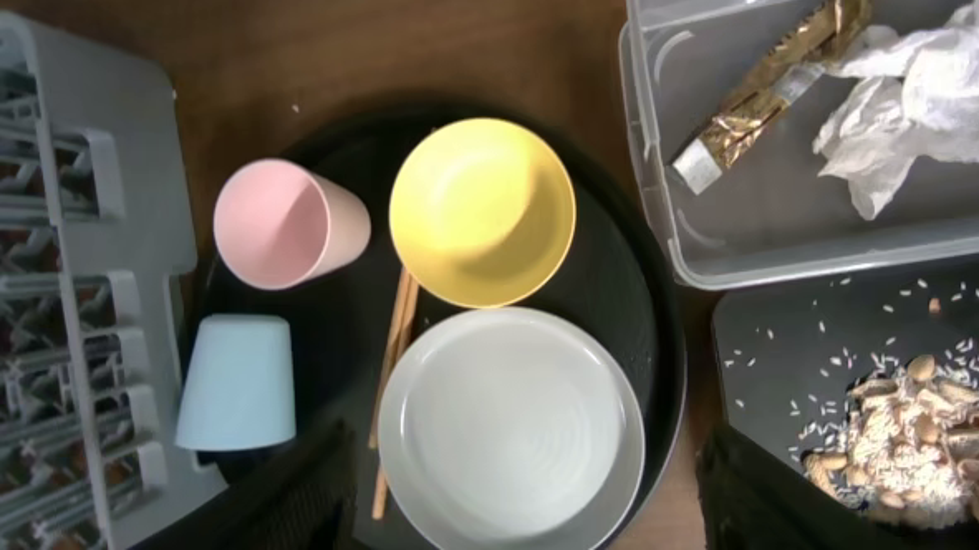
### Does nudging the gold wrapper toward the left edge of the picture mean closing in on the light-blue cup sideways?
Yes.

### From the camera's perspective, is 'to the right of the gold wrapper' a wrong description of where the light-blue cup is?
Yes.

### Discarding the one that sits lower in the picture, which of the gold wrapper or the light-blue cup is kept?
The gold wrapper.

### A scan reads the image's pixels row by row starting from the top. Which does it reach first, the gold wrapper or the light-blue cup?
The gold wrapper.

